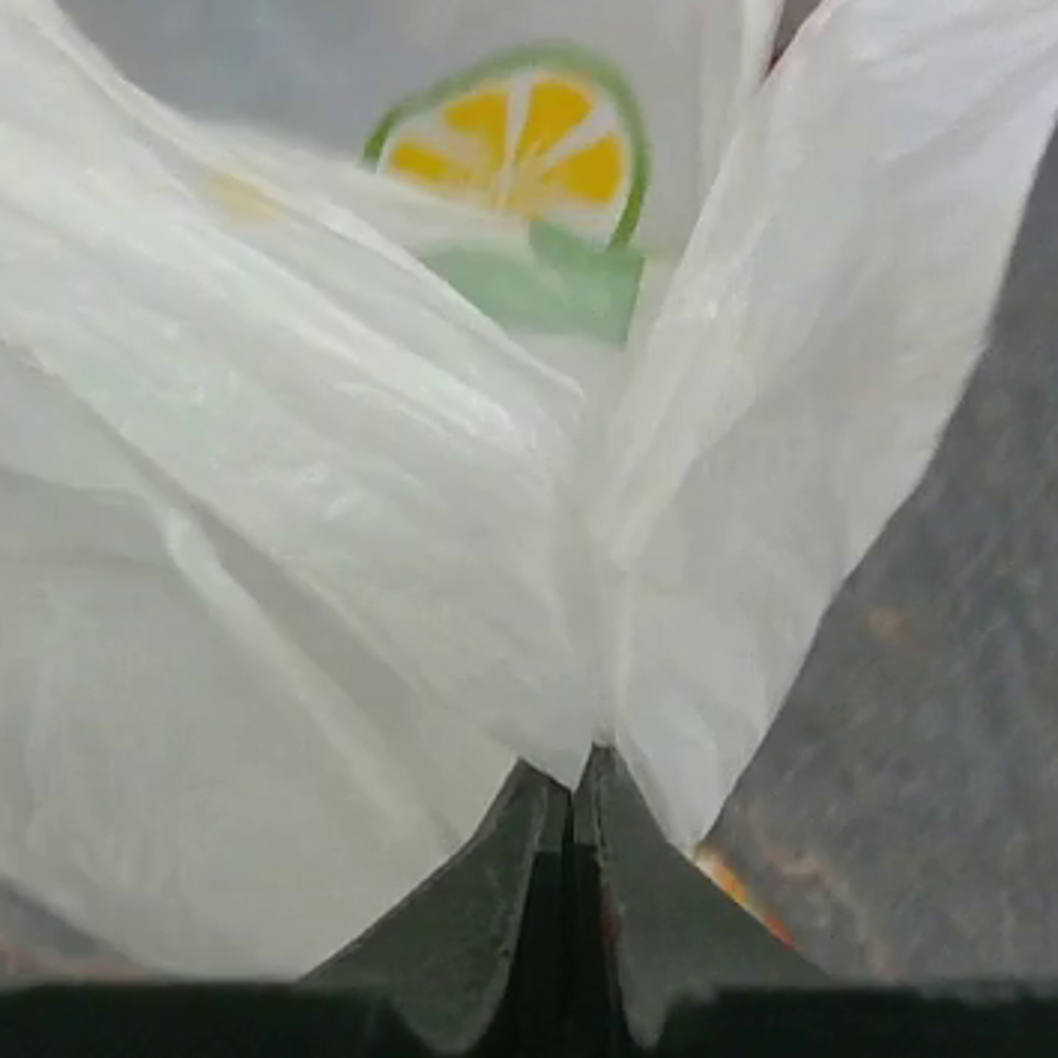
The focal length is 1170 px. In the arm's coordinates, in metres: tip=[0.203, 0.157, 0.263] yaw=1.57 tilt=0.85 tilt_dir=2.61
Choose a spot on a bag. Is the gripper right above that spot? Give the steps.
Bag: at (204, 536)
Going straight down, the gripper lands at: (212, 582)
Offset right in the picture ≈ -0.001 m
Offset up in the picture ≈ 0.013 m
Picture right, in the arm's axes = (cos(yaw), sin(yaw)) = (cos(1.57), sin(1.57)) = (0.001, 1.000)
Picture up, in the arm's axes = (-sin(yaw), cos(yaw)) = (-1.000, 0.001)
Move = offset right × picture right + offset up × picture up = -0.001 × (0.001, 1.000) + 0.013 × (-1.000, 0.001) = (-0.013, -0.001) m
Goal = tip + move = (0.203, 0.157) + (-0.013, -0.001) = (0.190, 0.156) m
Distance to move = √((-0.013)² + (-0.001)²) = 0.013 m
Lined up (within 0.02 m)? 0.013 < 0.02, so yes
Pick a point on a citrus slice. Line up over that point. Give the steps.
Citrus slice: at (536, 132)
Going straight down, the gripper lands at: (212, 582)
Offset right in the picture ≈ 0.114 m
Offset up in the picture ≈ 0.134 m
Picture right, in the arm's axes = (cos(yaw), sin(yaw)) = (cos(1.57), sin(1.57)) = (0.001, 1.000)
Picture up, in the arm's axes = (-sin(yaw), cos(yaw)) = (-1.000, 0.001)
Move = offset right × picture right + offset up × picture up = 0.114 × (0.001, 1.000) + 0.134 × (-1.000, 0.001) = (-0.134, 0.114) m
Goal = tip + move = (0.203, 0.157) + (-0.134, 0.114) = (0.069, 0.271) m
Distance to move = √((-0.134)² + 0.114²) = 0.176 m
Lined up already (within 0.02 m)? 0.176 ≥ 0.02, so no
